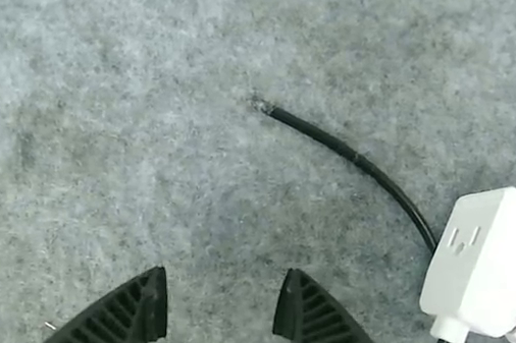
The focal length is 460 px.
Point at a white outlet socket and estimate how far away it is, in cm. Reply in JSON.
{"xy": [477, 255], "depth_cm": 15.2}
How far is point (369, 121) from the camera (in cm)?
18.6
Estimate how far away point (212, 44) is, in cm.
18.2
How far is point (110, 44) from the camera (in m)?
0.178
